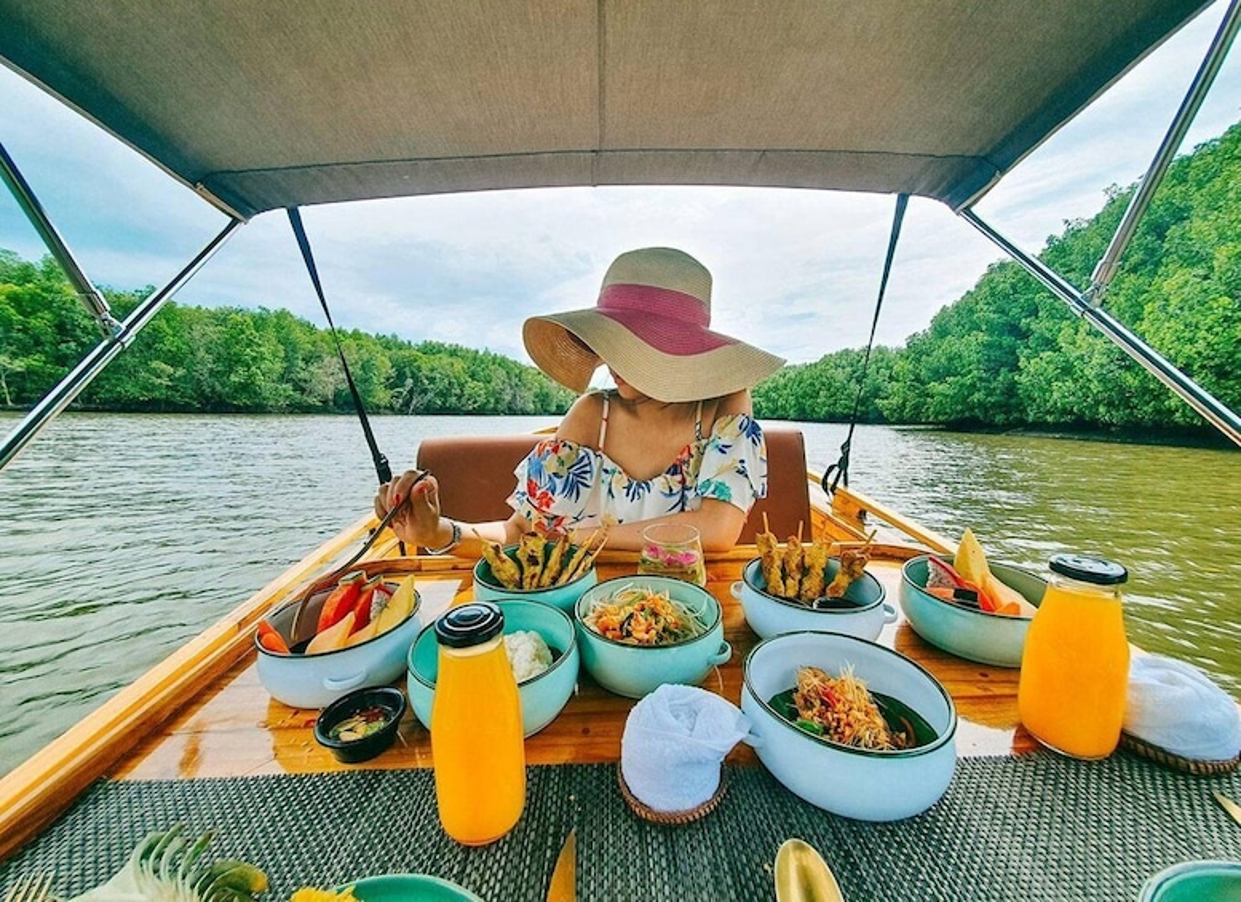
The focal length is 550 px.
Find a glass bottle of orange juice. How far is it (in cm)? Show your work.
Pixel: (476, 727)
Edges: (473, 602), (479, 845)
Size in the image = √((479 - 473)² + (845 - 602)²) = 243 px
True size ≈ 15.4 cm
Depth = focal length × true size / size in the image = 550 × 15.4 / 243 = 34.9 cm
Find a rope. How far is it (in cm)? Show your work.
Pixel: (845, 447)
Edges: (829, 492), (906, 195)
Size in the image = √((906 - 829)² + (492 - 195)²) = 307 px
True size ≈ 82.9 cm
Depth = focal length × true size / size in the image = 550 × 82.9 / 307 = 148.5 cm
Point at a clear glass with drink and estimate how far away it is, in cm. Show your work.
Pixel: (1077, 660)
Edges: (1070, 755), (1085, 556)
Size in the image = √((1085 - 1070)² + (755 - 556)²) = 200 px
True size ≈ 15.3 cm
Depth = focal length × true size / size in the image = 550 × 15.3 / 200 = 42.1 cm
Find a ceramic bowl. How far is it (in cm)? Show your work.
Pixel: (837, 760)
Edges: (745, 661), (944, 791)
Size in the image = √((944 - 745)² + (791 - 661)²) = 238 px
True size ≈ 16.3 cm
Depth = focal length × true size / size in the image = 550 × 16.3 / 238 = 37.7 cm
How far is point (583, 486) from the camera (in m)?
1.001
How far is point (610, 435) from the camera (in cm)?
103.3
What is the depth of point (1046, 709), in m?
0.429
